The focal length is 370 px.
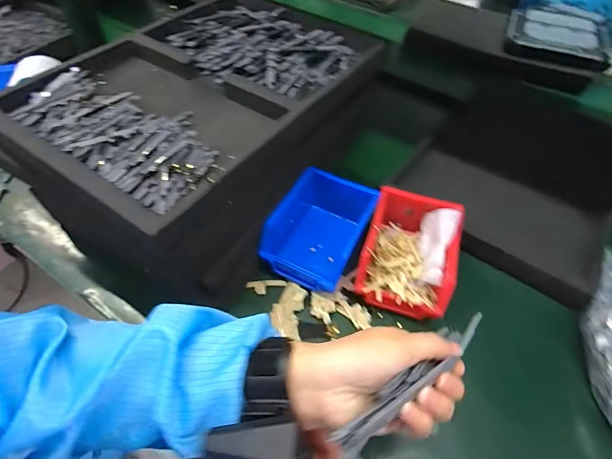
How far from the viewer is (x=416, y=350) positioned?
27.3 centimetres

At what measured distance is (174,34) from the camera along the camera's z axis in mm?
530

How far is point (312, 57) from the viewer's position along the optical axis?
20.15 inches

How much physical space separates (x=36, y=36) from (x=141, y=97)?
1.811ft

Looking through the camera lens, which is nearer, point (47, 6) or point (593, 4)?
point (47, 6)

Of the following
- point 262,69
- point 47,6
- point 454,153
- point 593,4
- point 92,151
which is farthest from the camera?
point 593,4

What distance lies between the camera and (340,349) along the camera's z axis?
272 mm

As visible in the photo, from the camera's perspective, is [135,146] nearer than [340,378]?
No

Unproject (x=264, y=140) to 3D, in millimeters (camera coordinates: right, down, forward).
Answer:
(-42, -91, 381)

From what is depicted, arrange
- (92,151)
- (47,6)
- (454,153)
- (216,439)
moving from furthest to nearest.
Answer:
(47,6)
(454,153)
(92,151)
(216,439)

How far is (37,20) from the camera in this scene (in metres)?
0.845

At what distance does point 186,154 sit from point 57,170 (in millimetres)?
116

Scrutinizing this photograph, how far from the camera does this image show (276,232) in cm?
47.2

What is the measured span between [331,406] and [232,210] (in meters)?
0.214

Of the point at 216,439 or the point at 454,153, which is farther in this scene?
the point at 454,153

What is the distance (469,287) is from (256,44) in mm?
440

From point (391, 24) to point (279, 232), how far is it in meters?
0.837

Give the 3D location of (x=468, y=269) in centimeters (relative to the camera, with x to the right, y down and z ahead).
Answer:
(21.3, 5.2, 47.6)

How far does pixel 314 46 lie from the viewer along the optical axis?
52.1 centimetres

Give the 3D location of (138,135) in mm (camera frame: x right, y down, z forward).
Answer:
(-174, -98, 392)

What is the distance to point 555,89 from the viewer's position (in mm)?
841

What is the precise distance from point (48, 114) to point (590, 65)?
1.012 m

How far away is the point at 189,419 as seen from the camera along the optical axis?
265 mm
